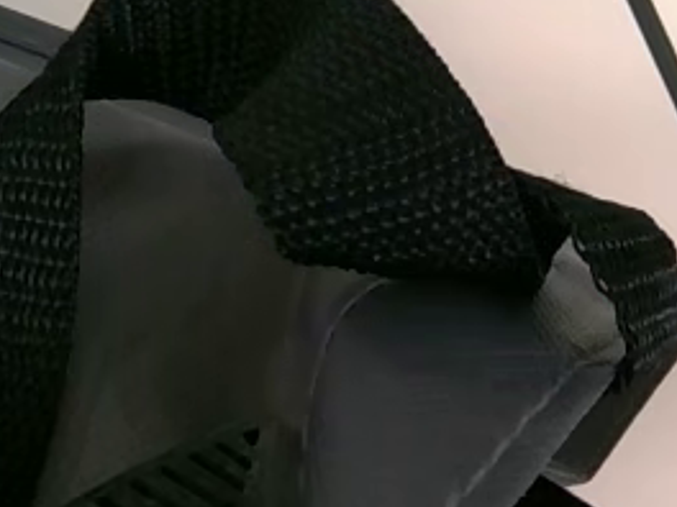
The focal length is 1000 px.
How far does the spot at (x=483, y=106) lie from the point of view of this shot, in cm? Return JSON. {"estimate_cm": 49}
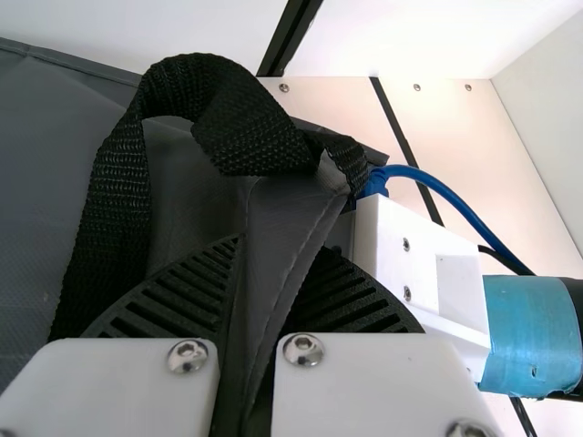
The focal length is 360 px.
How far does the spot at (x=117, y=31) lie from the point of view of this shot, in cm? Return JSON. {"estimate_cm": 34}
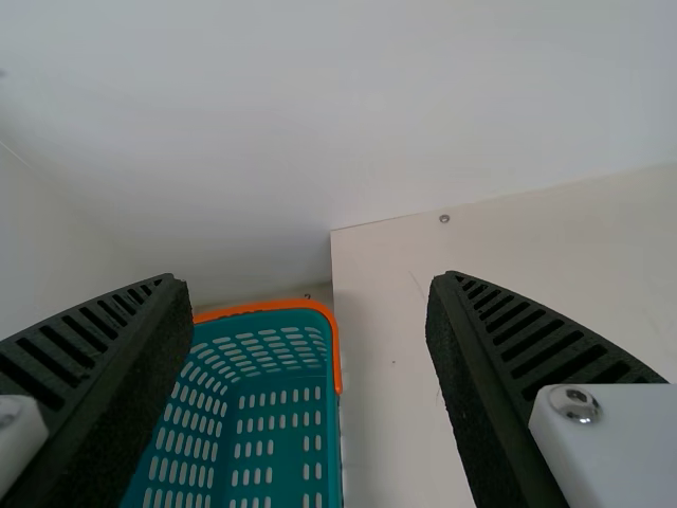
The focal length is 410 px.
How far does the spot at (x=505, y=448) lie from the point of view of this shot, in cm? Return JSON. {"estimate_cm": 7}
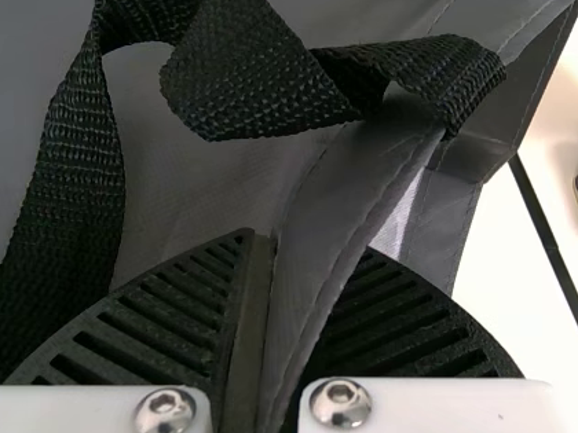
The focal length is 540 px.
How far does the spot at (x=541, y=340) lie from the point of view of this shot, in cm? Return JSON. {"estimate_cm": 45}
